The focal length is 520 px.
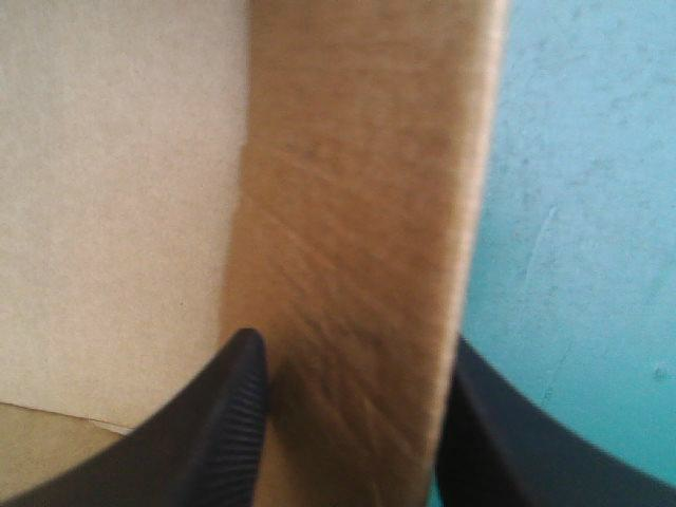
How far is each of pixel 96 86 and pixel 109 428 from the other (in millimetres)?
124

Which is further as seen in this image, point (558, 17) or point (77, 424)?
point (77, 424)

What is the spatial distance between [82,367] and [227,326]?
0.06 m

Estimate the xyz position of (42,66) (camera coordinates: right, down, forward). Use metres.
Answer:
(-0.096, -0.053, 0.172)

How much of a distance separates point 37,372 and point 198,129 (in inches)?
4.35

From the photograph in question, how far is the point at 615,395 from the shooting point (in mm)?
180

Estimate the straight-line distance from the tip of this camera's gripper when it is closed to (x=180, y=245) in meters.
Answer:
0.09

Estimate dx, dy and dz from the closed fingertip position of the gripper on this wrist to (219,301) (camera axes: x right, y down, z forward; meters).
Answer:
(-0.043, -0.007, 0.061)

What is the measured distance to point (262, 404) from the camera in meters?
0.11

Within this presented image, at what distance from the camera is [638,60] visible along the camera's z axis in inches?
6.23

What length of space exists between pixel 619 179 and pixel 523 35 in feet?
0.18

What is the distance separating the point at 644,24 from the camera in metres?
0.16

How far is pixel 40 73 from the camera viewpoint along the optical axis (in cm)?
17.3

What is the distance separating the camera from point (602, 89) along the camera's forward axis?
0.527 feet

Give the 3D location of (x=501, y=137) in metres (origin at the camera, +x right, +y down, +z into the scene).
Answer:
(0.052, -0.029, 0.166)

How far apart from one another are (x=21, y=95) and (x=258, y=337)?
126 millimetres

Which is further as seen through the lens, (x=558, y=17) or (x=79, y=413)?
(x=79, y=413)

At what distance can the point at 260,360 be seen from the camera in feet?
0.36

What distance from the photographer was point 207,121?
172 millimetres

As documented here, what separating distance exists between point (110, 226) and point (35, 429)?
0.270ft

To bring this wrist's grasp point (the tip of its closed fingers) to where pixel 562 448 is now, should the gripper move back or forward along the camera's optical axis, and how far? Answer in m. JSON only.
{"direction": "back", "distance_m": 0.049}

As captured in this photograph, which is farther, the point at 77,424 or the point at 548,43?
the point at 77,424

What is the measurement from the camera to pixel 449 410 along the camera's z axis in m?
0.10

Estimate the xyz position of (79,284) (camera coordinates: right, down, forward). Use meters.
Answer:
(-0.091, 0.020, 0.187)

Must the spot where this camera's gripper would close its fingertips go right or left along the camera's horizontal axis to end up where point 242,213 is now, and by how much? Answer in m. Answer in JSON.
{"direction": "left", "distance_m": 0.032}
